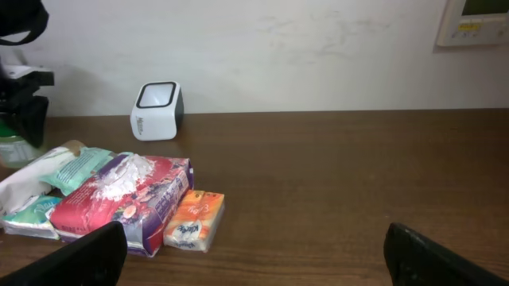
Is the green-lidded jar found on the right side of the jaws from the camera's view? No.
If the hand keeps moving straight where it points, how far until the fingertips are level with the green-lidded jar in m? Roughly 0.26 meters.
